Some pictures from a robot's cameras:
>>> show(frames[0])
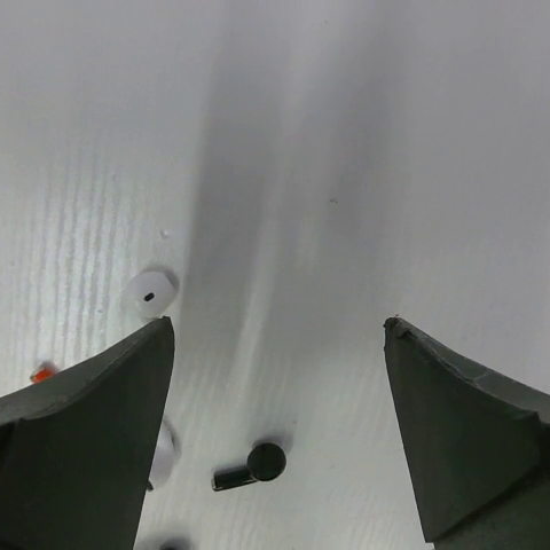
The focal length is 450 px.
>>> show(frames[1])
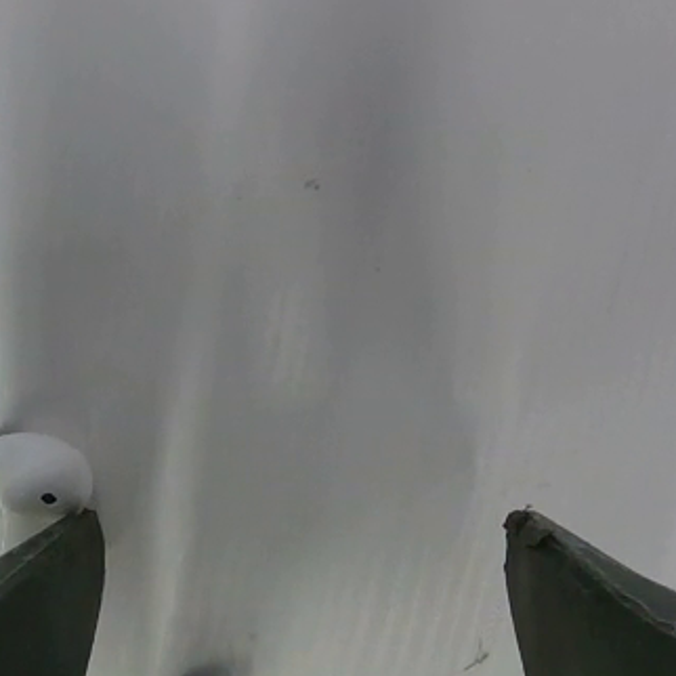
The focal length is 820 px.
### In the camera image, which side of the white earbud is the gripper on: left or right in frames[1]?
Right.

